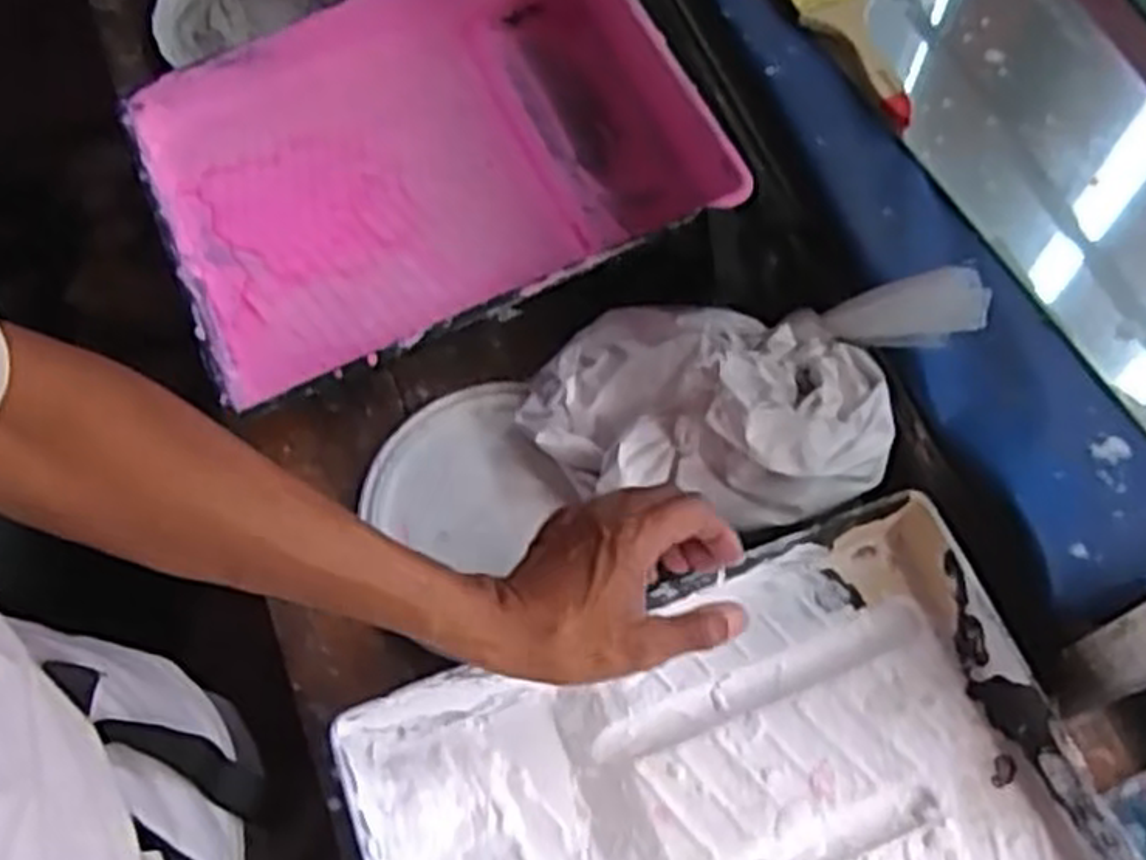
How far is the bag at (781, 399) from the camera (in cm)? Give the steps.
Endpoints: (527, 384), (984, 326)
Actual span ~ 26.4 cm
Span in pixels = sqrt((984 - 527)**2 + (384 - 326)**2) = 461 px
Focal length ~ 1080 px
Depth = focal length * actual span / span in pixels = 1080 * 26.4 / 461 = 61.8 cm
